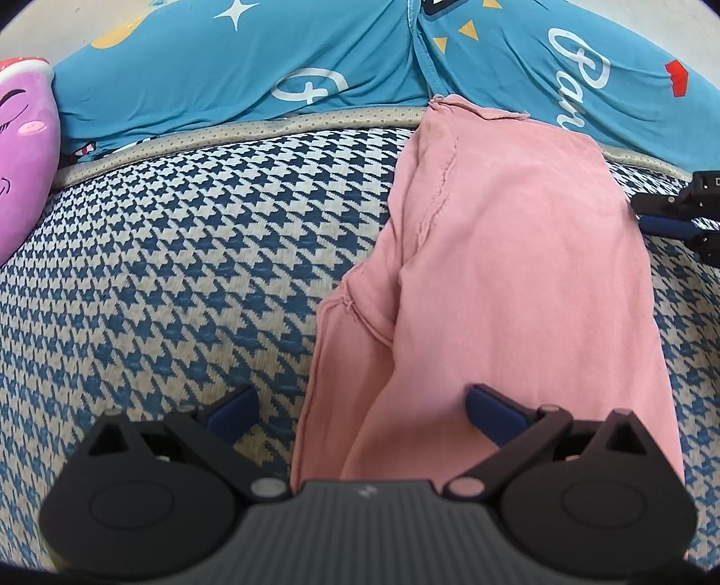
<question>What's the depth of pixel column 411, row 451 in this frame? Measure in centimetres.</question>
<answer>12.2 cm</answer>
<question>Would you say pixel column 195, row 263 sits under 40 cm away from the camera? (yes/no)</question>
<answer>yes</answer>
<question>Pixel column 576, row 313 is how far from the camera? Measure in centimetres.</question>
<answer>14.2 cm</answer>
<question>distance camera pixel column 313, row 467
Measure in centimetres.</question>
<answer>12.7 cm</answer>
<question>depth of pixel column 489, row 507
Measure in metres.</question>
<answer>0.053 m</answer>
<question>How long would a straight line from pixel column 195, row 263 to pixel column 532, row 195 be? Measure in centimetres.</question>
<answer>21.1 cm</answer>
